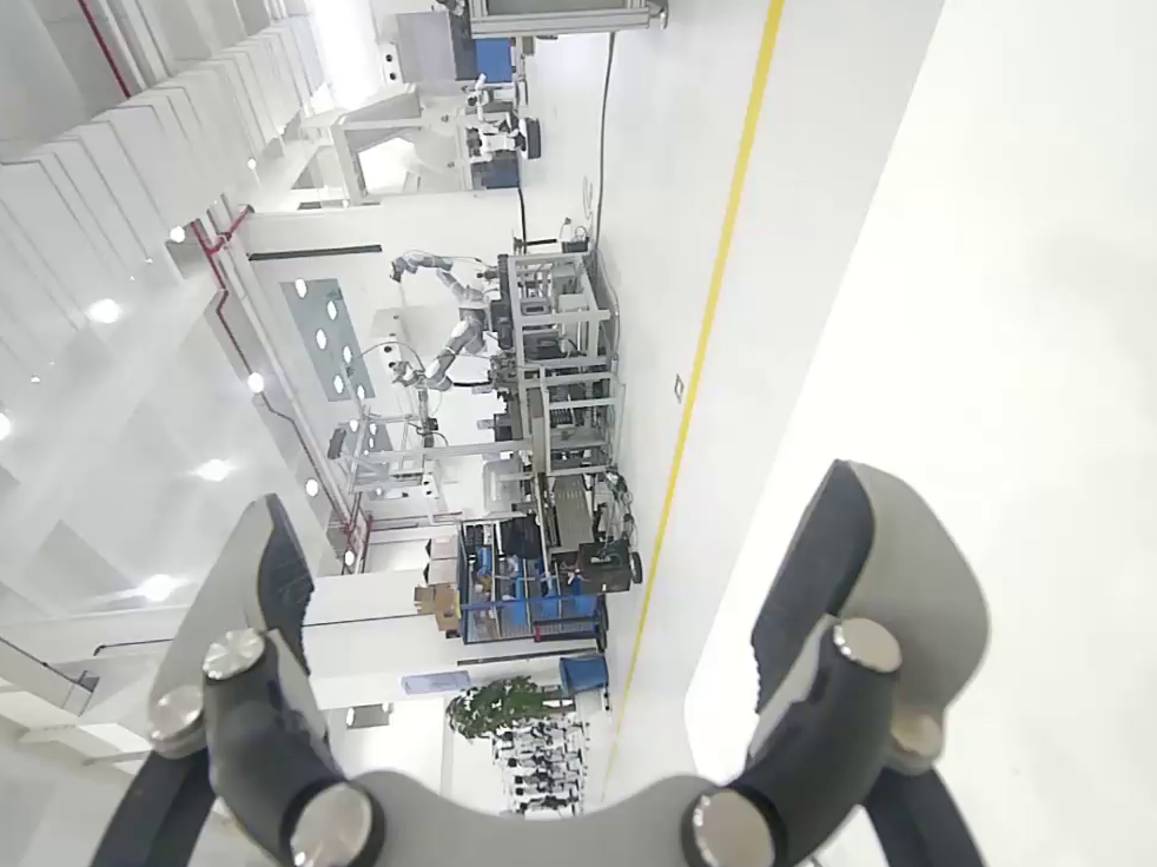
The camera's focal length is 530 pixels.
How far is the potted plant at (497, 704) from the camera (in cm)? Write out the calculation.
True span: about 120.4 cm
Edge pixels: (449, 723), (548, 686)
Apparent span = sqrt((548 - 449)^2 + (723 - 686)^2) = 106 px
Distance = focal length * true span / apparent span = 530 * 120.4 / 106 = 602.0 cm
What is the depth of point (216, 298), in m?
5.97
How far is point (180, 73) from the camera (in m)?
5.09
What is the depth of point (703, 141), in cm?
226.0
